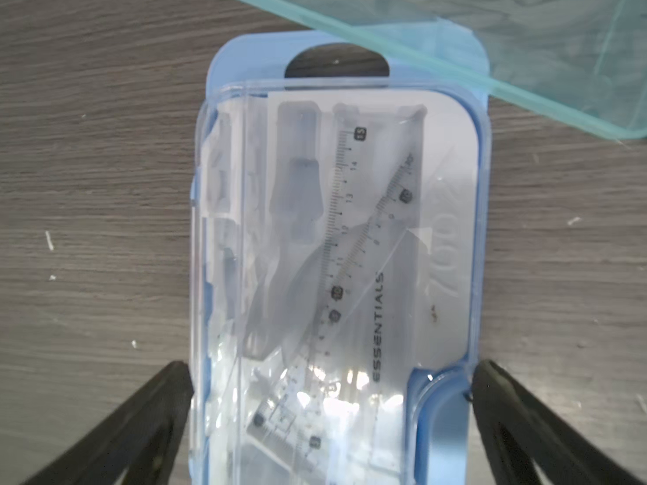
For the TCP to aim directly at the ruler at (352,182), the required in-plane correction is 0.4in to the right and 2.2in up.
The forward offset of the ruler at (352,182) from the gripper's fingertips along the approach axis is 0.9in.
